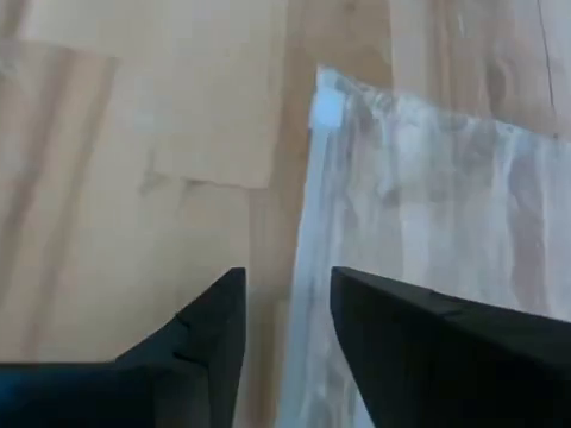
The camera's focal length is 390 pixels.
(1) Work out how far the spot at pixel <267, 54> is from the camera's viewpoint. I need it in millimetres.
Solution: 136 millimetres
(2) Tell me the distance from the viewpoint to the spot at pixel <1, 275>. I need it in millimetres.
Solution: 93 millimetres
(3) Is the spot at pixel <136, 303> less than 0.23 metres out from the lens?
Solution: yes
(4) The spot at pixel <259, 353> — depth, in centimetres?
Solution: 10.8 centimetres
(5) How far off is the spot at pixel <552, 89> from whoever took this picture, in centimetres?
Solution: 17.4 centimetres
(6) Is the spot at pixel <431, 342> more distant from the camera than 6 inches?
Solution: no
